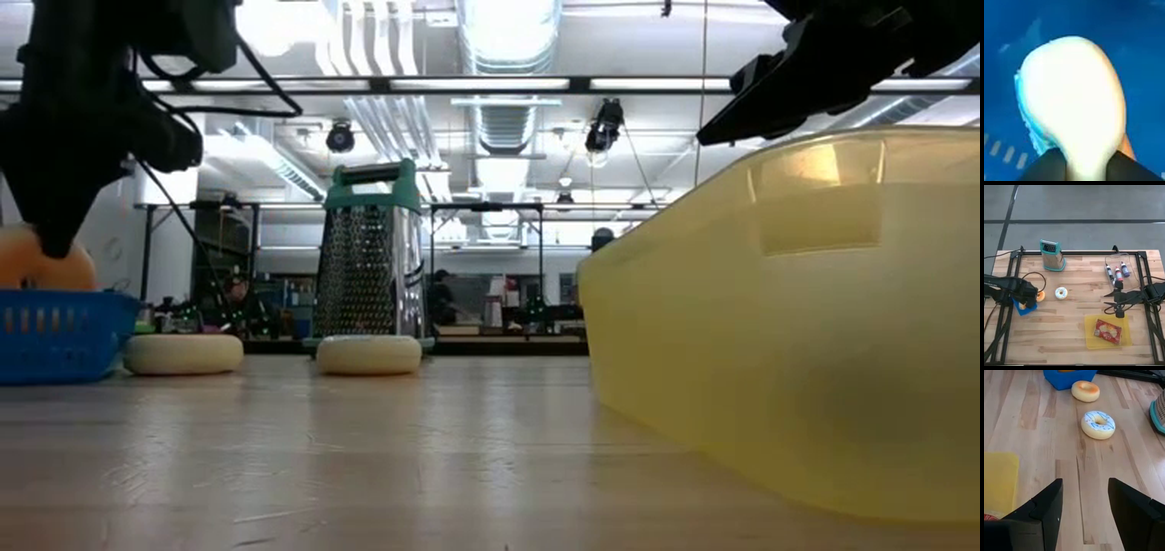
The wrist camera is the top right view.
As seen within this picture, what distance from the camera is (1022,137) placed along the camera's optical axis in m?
0.203

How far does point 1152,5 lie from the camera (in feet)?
0.576

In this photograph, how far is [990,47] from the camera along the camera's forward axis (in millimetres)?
188

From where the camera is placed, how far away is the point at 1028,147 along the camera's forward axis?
20.4 centimetres

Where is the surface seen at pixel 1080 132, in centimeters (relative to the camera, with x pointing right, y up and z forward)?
(0.1, -1.0, 9.6)

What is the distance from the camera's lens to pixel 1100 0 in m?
0.177

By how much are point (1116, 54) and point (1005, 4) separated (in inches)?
2.19

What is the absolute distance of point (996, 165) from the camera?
187 mm

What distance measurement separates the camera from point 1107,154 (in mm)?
95

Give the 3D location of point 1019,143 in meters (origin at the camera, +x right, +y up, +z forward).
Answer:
(-0.029, -0.027, 0.204)

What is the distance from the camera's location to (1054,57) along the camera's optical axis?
10.8 centimetres

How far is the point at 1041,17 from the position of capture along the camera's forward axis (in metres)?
0.182

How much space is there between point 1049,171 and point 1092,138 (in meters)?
0.014

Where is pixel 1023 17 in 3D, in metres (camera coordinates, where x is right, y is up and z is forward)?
(-0.024, 0.033, 0.182)

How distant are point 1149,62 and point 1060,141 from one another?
0.326ft

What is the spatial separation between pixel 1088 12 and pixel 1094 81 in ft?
0.274

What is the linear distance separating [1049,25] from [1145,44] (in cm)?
4.4
